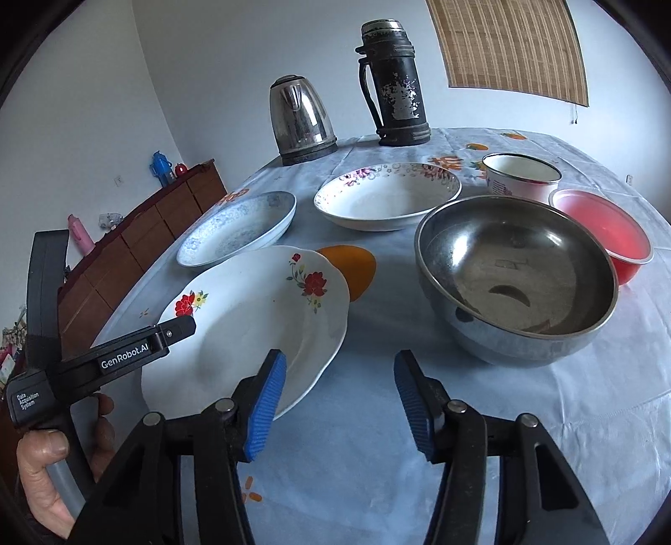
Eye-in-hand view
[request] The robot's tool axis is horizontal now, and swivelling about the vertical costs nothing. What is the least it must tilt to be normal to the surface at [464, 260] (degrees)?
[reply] 47 deg
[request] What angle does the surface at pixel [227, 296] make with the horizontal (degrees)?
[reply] 35 deg
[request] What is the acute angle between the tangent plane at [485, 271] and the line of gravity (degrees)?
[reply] 59 deg
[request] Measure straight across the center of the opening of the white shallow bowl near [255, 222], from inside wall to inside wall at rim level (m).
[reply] 0.171m
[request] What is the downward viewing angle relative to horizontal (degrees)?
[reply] 37 deg
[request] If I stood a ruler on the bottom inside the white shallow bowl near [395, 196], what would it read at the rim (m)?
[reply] 0.030m
